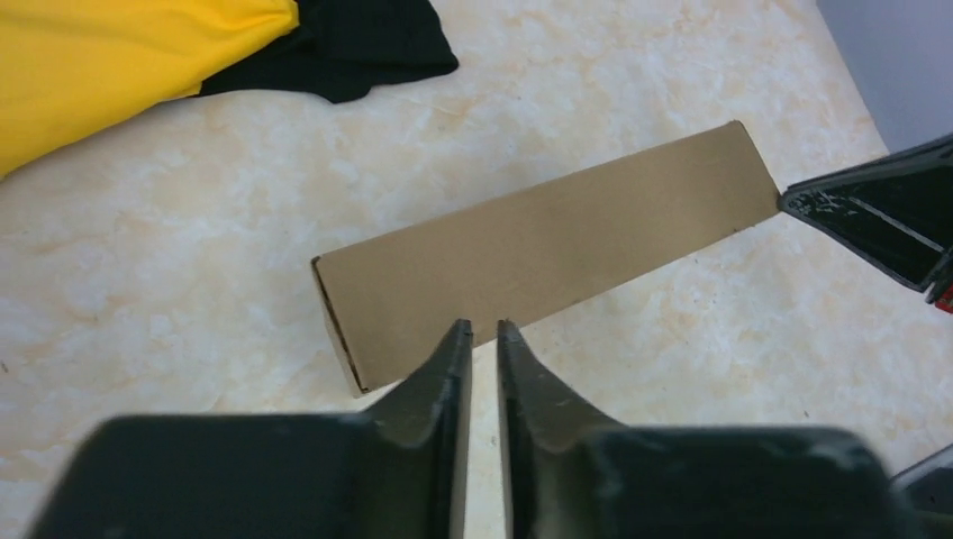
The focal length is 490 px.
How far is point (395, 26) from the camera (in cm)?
44.0
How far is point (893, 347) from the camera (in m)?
0.52
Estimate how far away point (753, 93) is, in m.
0.56
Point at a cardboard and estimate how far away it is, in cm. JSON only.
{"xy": [531, 252], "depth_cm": 22.8}
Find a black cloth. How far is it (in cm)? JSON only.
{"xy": [362, 44], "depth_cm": 42.4}
